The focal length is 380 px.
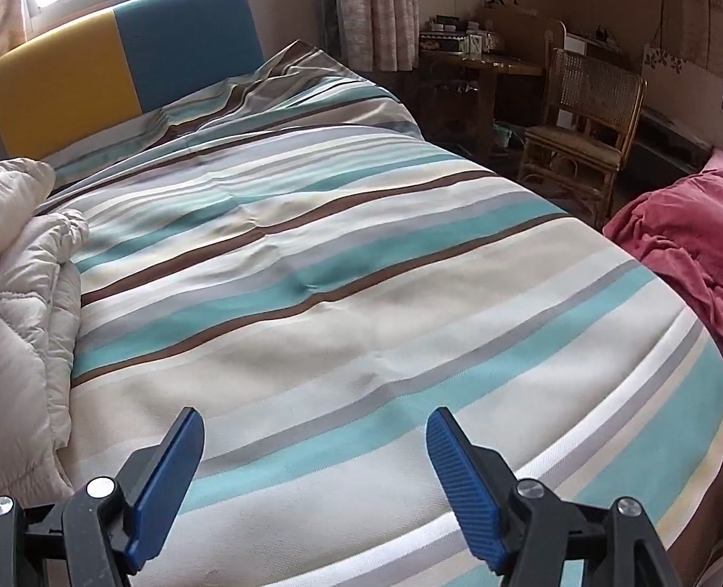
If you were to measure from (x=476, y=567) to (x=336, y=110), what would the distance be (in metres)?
0.712

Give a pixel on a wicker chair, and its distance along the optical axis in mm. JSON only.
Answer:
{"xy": [582, 118], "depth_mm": 1263}

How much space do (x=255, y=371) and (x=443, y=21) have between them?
1.818 metres

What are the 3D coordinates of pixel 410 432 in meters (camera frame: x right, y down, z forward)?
(0.022, 0.059, 0.154)

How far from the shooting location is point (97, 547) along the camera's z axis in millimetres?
42

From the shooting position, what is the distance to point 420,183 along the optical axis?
0.324 m

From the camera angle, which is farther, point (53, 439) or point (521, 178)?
point (521, 178)

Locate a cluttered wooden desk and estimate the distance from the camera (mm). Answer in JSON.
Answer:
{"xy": [471, 64], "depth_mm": 1112}

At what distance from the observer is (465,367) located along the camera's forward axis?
181 millimetres

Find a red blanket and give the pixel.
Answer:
[709,277]

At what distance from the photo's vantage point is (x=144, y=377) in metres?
0.176

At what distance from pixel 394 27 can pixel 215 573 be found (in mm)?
1415

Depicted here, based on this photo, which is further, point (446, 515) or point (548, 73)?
point (548, 73)

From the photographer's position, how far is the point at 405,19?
3.489 feet

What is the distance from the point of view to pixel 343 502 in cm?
13.0

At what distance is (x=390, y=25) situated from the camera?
105.0 centimetres

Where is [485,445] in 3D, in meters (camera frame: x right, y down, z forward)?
(0.056, 0.065, 0.148)

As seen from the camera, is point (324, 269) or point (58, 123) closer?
point (324, 269)

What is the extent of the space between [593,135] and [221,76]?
1.389 m

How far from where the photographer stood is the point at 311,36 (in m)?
1.155
